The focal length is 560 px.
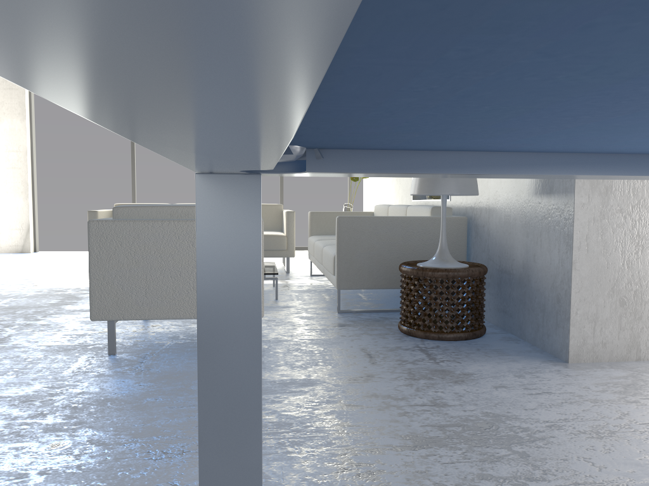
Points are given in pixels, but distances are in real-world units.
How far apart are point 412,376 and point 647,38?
200 centimetres

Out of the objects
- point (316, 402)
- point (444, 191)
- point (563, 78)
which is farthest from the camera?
point (444, 191)

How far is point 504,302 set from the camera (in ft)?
9.78

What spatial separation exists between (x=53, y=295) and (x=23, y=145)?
13.3 feet

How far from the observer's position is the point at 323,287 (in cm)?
445

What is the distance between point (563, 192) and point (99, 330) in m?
2.36

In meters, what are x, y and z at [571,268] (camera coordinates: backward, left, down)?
(-2.34, -1.03, 0.11)

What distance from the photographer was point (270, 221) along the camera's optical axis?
19.2ft

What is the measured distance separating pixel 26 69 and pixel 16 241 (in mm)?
8068

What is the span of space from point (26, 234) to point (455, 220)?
19.8 feet

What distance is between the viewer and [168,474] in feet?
4.54

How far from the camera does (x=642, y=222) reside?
236 cm

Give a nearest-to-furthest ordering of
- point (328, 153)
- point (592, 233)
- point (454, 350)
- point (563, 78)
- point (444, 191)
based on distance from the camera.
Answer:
point (563, 78) < point (328, 153) < point (592, 233) < point (454, 350) < point (444, 191)

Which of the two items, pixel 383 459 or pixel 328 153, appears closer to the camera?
pixel 328 153

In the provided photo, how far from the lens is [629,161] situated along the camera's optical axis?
921 millimetres

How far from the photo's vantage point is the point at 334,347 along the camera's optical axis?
2605mm

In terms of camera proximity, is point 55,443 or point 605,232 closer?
point 55,443

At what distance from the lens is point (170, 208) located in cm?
249

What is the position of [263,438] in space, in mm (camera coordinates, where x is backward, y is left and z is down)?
(-1601, 174, 557)

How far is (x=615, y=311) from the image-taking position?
2.37m

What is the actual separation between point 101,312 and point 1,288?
8.06 ft

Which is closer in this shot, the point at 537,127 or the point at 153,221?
the point at 537,127

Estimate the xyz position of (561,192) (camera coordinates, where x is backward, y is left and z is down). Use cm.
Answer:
(-242, -102, -22)
